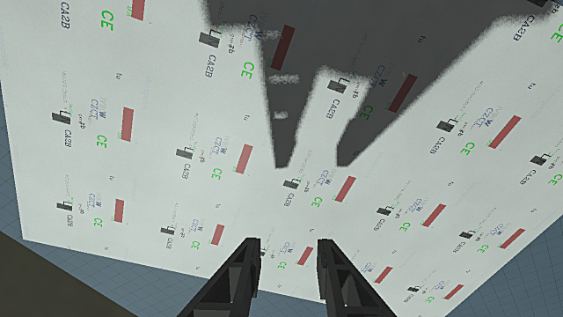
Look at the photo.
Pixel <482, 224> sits 17.5cm from the camera.
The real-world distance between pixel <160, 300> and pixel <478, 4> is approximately 25.3cm.
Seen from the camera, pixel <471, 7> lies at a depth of 11.4cm.
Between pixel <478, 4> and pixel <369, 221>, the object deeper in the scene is pixel <369, 221>.
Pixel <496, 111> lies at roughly 13.7cm from the camera.
